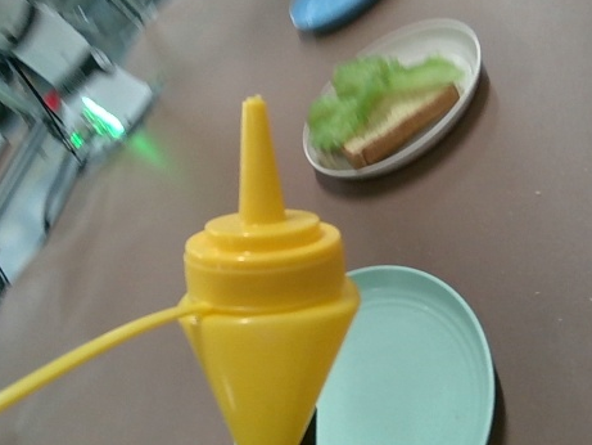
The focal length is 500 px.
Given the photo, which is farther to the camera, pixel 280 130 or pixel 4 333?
pixel 4 333

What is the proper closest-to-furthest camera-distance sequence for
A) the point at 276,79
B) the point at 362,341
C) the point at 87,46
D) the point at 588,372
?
the point at 588,372
the point at 362,341
the point at 276,79
the point at 87,46

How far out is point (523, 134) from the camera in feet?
1.28

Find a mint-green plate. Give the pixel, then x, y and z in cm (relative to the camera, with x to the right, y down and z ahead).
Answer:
(419, 378), at (8.1, 10.3, 31.7)

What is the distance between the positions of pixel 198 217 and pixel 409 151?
317mm

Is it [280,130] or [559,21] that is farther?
[280,130]

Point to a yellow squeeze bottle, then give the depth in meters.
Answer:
[271,314], 0.105 meters

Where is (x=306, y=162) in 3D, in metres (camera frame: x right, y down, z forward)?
(0.012, -0.066, 0.564)

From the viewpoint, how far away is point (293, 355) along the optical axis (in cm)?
10.4

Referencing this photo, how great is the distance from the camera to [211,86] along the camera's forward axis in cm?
89.3

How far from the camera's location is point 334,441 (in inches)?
12.95

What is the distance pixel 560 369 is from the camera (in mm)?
272

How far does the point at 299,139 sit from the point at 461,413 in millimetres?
391

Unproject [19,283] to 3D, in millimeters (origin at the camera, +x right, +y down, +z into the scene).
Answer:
(-511, 114, 934)

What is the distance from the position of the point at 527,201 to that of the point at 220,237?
0.999 ft

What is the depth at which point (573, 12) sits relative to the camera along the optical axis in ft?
1.43

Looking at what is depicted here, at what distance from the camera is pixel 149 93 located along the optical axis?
3.602 ft

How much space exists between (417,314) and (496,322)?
0.05 meters

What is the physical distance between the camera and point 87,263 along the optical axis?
78.8 centimetres
